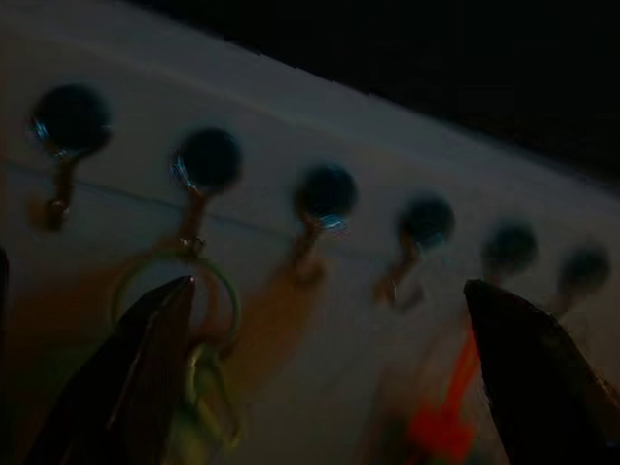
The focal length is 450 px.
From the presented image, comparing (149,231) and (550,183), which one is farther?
(550,183)

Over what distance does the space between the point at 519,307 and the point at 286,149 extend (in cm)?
9.1

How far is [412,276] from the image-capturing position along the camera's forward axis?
188 millimetres

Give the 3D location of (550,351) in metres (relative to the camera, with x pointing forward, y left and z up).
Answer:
(0.080, -0.041, -0.021)

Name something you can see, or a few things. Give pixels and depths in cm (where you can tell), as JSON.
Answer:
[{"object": "hook", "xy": [192, 212], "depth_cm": 15.4}, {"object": "keys", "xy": [192, 393]}]

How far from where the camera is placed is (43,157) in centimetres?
13.5

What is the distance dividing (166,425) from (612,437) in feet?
0.25

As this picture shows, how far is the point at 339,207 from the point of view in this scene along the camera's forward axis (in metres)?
0.17

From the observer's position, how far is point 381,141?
0.17 meters

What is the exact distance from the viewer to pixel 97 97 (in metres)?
0.14

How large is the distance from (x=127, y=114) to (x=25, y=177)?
3.6 centimetres

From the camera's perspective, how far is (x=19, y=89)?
0.421ft

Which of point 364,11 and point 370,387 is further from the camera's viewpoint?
point 370,387

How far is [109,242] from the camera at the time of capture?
0.15 meters

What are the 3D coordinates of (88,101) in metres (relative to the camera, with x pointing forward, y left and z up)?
(0.134, 0.065, 0.039)

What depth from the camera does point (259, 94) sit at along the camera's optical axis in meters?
0.15

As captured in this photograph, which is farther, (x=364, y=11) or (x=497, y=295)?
(x=364, y=11)

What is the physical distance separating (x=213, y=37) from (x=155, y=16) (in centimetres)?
1.7
